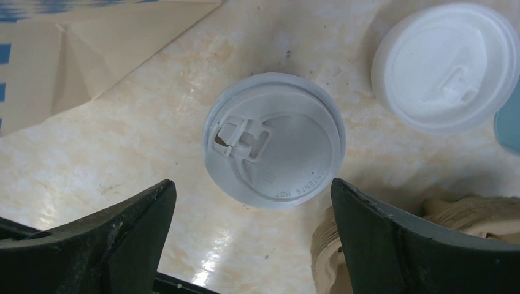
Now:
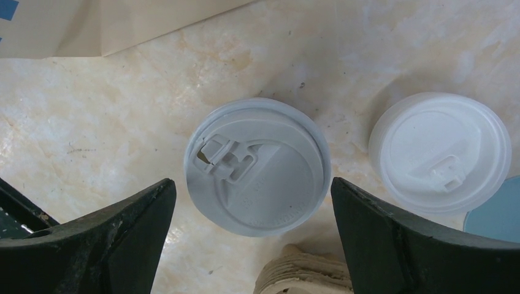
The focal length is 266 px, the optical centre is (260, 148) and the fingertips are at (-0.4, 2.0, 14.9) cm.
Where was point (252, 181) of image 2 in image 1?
[272, 155]
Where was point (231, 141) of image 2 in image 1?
[245, 120]
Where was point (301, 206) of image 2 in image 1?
[322, 169]
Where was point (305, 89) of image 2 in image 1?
[292, 56]
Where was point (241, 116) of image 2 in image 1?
[247, 94]
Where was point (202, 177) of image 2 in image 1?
[223, 161]
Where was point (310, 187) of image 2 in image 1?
[328, 149]
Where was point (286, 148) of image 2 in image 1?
[297, 116]
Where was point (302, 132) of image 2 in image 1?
[307, 95]
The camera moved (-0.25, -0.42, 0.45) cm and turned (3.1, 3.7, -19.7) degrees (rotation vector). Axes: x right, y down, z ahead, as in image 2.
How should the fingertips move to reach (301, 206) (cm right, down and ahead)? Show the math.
In image 1: (322, 169)
Lens distortion: small
Without the rotation = (322, 169) rotated by (-3.1, -3.7, 19.7) degrees = (292, 200)
Shift in x = 292 - 301 = -9 px, too small to triangulate
Estimated depth ≈ 15.6 cm
Right of the camera = (x - centre x) × depth / focal length = (301 - 260) × 15.6 / 266 = 2.4 cm
Down from the camera = (y - centre y) × depth / focal length = (206 - 148) × 15.6 / 266 = 3.4 cm
Offset = (right, down, depth) - fingertips = (2.4, 3.4, 15.6) - (-0.4, 2.0, 14.9) = (2.8, 1.4, 0.7) cm
If I closed now, would that point be between the fingertips? maybe
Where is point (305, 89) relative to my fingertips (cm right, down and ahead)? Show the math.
In image 1: (292, 56)
Lens distortion: small
Without the rotation = (292, 56) rotated by (-3.1, -3.7, 19.7) degrees = (301, 85)
Shift in x = 301 - 305 = -4 px, too small to triangulate
Estimated depth ≈ 23.5 cm
Right of the camera = (x - centre x) × depth / focal length = (305 - 260) × 23.5 / 266 = 4.0 cm
Down from the camera = (y - centre y) × depth / focal length = (89 - 148) × 23.5 / 266 = -5.2 cm
Offset = (right, down, depth) - fingertips = (4.0, -5.2, 23.5) - (-0.4, 2.0, 14.9) = (4.4, -7.2, 8.6) cm
If I closed now, would that point be between the fingertips? no
